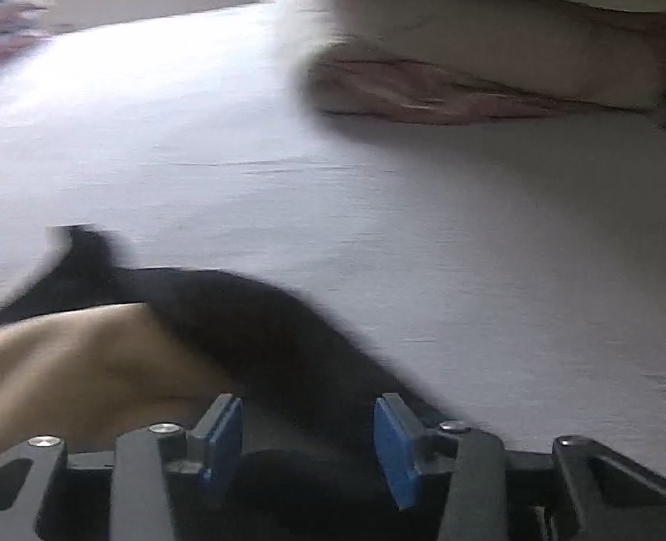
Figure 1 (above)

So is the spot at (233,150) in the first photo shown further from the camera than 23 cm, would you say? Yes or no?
Yes
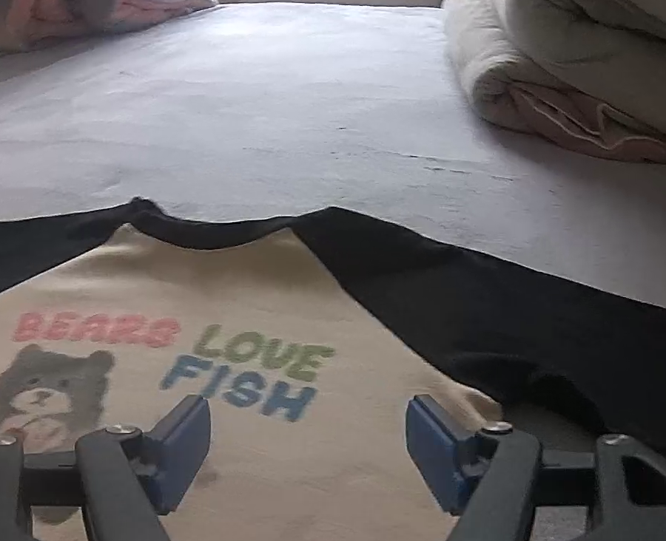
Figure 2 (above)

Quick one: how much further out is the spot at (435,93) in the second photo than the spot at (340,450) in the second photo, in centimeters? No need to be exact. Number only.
45
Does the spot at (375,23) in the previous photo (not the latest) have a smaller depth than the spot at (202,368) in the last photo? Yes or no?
No
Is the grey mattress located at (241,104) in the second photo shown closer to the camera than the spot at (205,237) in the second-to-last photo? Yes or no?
No
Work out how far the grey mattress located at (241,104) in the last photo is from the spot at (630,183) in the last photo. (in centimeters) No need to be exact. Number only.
46
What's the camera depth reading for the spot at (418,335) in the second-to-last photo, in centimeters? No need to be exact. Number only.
30
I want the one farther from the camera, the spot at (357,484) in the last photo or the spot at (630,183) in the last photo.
spot at (630,183) in the last photo
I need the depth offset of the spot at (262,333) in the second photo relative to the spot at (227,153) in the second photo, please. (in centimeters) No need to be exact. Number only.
-22
